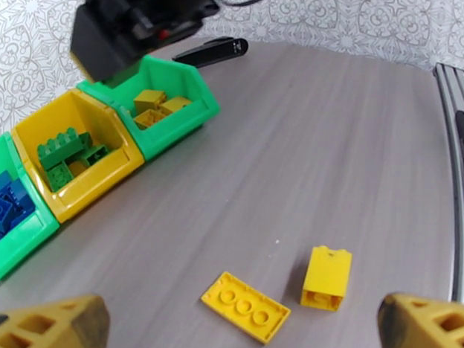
(1) Is the yellow brick seen at <329, 270> less than 300mm from where the fingers end?
Solution: yes
(2) How far should the hand move laterally to line up with the yellow bin seen at <76, 110> in millimeters? Reply in plain English.
Solution: 235mm to the left, roughly.
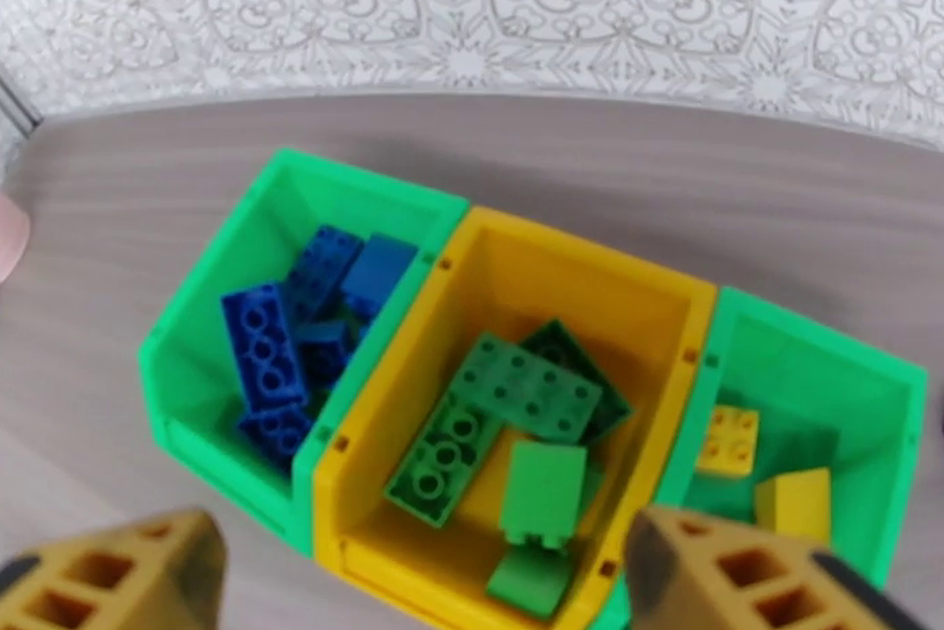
(3) Is the yellow brick seen at <728, 455> less than 100mm from where the fingers end?
Solution: no
(4) How far should the hand move laterally to line up with the blue brick seen at <383, 259> in millimeters? Reply in plain English.
Solution: 26mm to the left, roughly.
